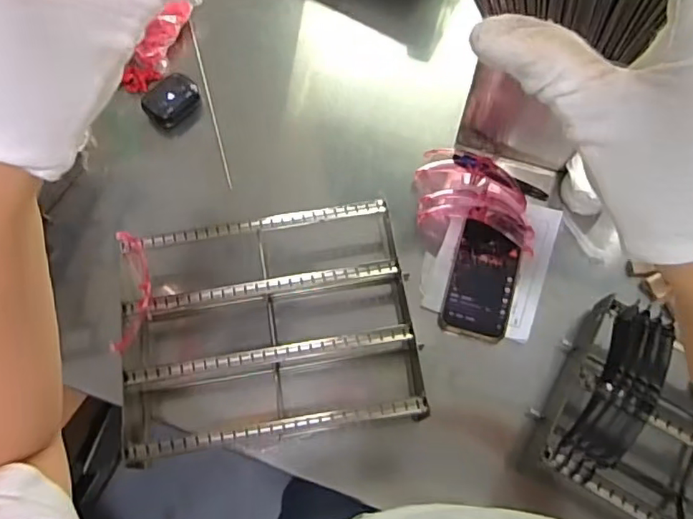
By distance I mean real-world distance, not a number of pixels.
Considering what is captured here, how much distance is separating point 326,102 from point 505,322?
0.371 meters

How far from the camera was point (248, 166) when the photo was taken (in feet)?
2.442

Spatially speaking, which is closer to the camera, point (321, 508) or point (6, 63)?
point (6, 63)

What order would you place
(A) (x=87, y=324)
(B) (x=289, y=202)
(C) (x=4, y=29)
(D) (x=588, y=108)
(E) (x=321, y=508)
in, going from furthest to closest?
(A) (x=87, y=324), (B) (x=289, y=202), (E) (x=321, y=508), (D) (x=588, y=108), (C) (x=4, y=29)

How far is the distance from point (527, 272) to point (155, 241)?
427 millimetres

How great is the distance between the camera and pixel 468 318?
2.123 ft

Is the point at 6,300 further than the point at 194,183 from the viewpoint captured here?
No

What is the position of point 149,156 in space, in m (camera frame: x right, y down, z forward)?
(-0.267, -0.139, 0.773)

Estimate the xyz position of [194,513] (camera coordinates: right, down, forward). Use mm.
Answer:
(-360, 601, 1347)

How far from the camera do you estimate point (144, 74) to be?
0.784 meters

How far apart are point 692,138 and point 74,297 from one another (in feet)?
2.548

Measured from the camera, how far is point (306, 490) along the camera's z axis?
2.072ft

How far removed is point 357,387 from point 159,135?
1.403ft

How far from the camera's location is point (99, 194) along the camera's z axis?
76.0 cm

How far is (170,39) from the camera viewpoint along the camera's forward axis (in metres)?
0.792

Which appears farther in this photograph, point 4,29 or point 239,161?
point 239,161

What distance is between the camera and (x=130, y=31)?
0.204 m

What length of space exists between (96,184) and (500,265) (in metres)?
0.529

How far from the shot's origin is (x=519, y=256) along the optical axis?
666 millimetres

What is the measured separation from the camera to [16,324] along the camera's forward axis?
0.264m

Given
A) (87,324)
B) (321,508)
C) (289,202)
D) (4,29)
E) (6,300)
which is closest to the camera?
(4,29)

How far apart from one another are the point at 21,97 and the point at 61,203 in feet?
1.962

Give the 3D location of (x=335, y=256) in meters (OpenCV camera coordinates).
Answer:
(-0.015, -0.004, 0.753)
